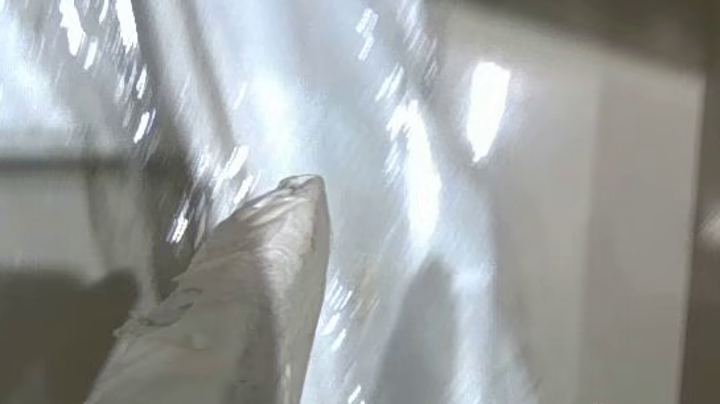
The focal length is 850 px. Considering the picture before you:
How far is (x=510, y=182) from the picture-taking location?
0.361 m

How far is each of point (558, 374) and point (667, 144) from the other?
0.386 feet

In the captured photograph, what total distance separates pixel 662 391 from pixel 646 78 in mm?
146

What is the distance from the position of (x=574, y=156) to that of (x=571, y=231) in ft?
0.109

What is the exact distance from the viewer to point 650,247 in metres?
0.379

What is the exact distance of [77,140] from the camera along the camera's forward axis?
1.009ft

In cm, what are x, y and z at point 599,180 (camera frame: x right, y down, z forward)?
(10.7, -1.0, 37.2)

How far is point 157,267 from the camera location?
1.067ft

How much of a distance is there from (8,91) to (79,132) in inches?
0.90

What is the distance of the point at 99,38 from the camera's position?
0.967 feet

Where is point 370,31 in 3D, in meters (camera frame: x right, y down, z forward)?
(0.005, -0.057, 0.297)

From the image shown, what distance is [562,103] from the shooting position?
0.365 m

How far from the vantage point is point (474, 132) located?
0.351 m

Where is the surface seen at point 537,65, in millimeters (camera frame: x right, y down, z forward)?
(75, -58, 359)

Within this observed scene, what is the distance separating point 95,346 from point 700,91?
27.5 cm

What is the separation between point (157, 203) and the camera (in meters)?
0.322

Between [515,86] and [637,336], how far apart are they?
128 millimetres

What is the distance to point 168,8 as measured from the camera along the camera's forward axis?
27.6cm
